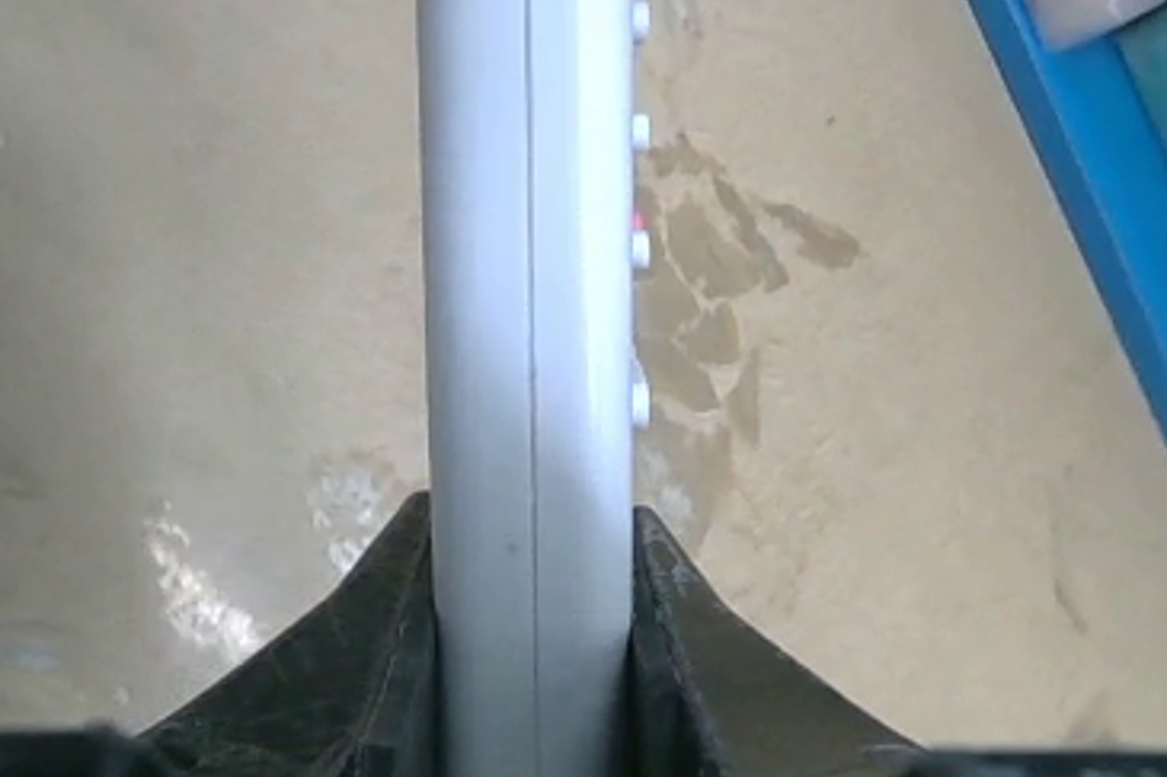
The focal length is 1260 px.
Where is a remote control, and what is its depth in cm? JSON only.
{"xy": [525, 231], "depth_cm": 9.4}
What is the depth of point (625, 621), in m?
0.10
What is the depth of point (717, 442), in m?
0.31
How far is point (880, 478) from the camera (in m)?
0.34
